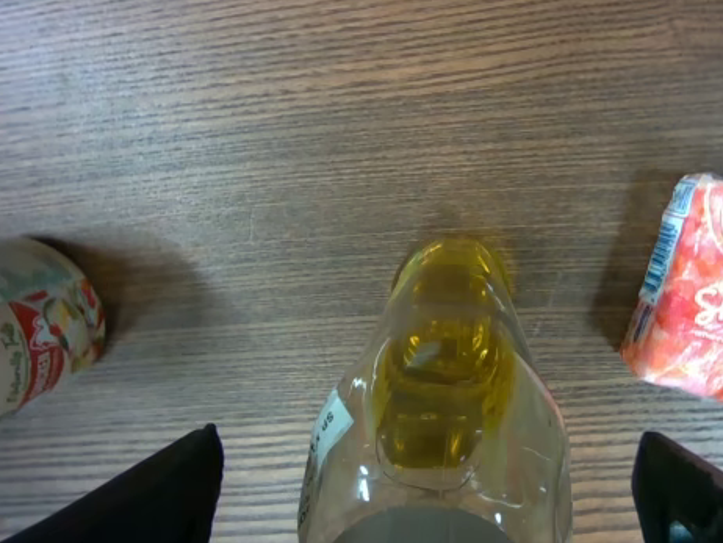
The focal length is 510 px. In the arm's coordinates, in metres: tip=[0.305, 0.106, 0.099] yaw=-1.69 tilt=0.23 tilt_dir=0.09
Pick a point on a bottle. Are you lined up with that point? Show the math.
Bottle: pixel (16, 307)
Spot straight below the gripper: (441, 301)
Gap right in the image ≈ -0.144 m
Gap up in the image ≈ 0.004 m
Image right, in the arm's axes = (cos(yaw), sin(yaw)) = (cos(-1.69), sin(-1.69)) = (-0.119, -0.993)
Image up, in the arm's axes = (-sin(yaw), cos(yaw)) = (0.993, -0.119)
Move = gap right × image right + gap up × image up = -0.144 × (-0.119, -0.993) + 0.004 × (0.993, -0.119) = (0.021, 0.143) m
New position = tip + move = (0.305, 0.106) + (0.021, 0.143) = (0.326, 0.249) m
Length of the move = √(0.021² + 0.143²) = 0.145 m
Lined up (within 0.02 m)? 0.145 ≥ 0.02, so no
